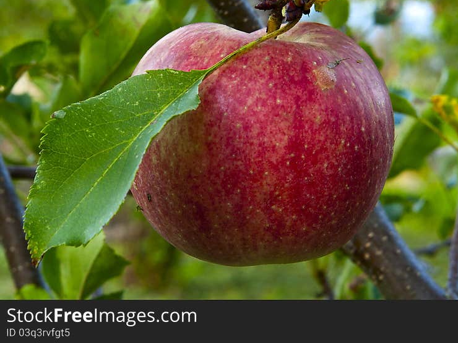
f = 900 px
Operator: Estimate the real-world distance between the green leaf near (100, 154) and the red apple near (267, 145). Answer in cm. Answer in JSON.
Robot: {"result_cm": 4.8}
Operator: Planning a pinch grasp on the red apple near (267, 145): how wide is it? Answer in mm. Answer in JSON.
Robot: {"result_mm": 81}
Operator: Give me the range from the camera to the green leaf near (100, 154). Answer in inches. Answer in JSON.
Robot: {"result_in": 9.8}
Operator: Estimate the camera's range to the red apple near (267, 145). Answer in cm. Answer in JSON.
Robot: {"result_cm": 26.2}
